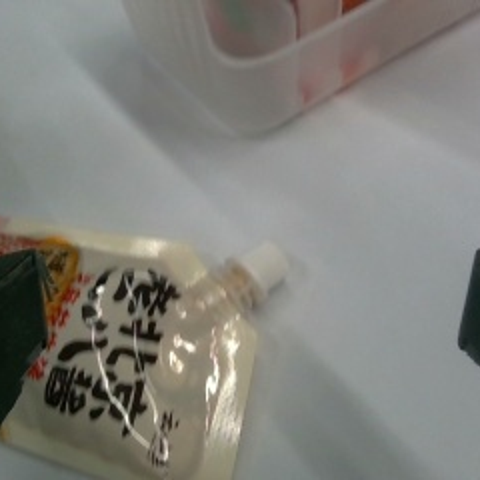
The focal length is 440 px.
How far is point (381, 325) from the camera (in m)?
0.163
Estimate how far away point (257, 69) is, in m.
0.182
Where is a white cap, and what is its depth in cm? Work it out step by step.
Location: (263, 263)
Edges: (252, 251), (275, 284)
Apparent span = sqrt((275 - 252)^2 + (284 - 251)^2) = 40 px
Real span: about 1.5 cm
Distance from the camera = focal length * real span / apparent span = 440 * 1.5 / 40 = 16.5 cm
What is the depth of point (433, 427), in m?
0.142
